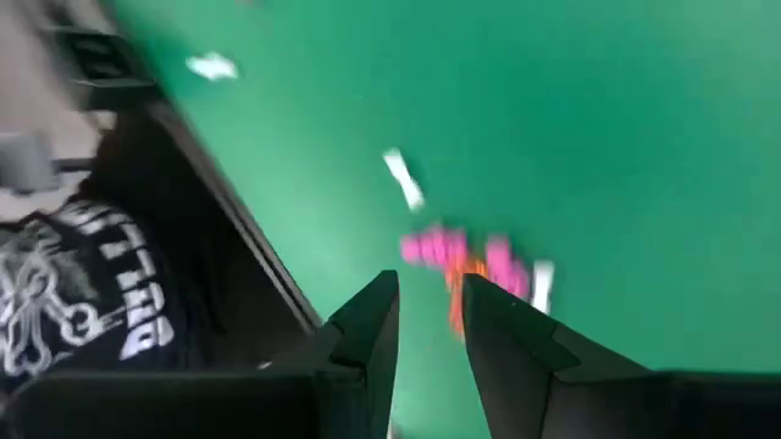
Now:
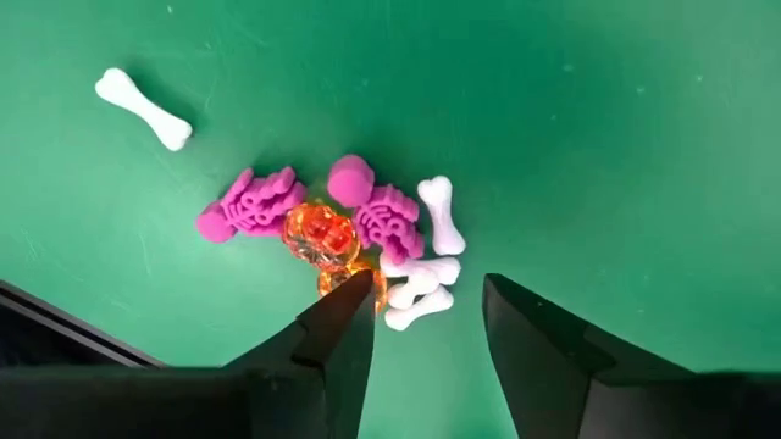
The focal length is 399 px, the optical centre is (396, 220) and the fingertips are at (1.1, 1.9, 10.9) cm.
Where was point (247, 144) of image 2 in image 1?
[447, 212]
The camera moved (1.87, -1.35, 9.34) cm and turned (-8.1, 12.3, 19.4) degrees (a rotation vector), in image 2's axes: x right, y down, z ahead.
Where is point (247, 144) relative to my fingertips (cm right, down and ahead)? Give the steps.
Same point in image 1: (447, 212)
Lens distortion: small
Corrected for the turn = (447, 212) rotated by (8.1, -12.3, -19.4) degrees = (347, 154)
Disparity in x = 347 - 247 = 100 px
Pixels from centre = 347 - 396 = -49 px
Depth = (focal length * move right - pixels from centre * move ahead) / disparity = (399 * 1.87 - (-49) * 9.34) / 100 = (746.13 - (-457.66)) / 100 = 1203.79 / 100 = 12.0 cm
Right of the camera = (x - centre x) * depth / focal length = (247 - 396) * 12.0 / 399 = -4.5 cm
Down from the camera = (y - centre y) * depth / focal length = (144 - 220) * 12.0 / 399 = -2.3 cm
From the fingertips = (right, down, depth) - fingertips = (-4.5, -2.3, 12.0) - (1.1, 1.9, 10.9) = (-5.6, -4.2, 1.1) cm
Between the fingers? no
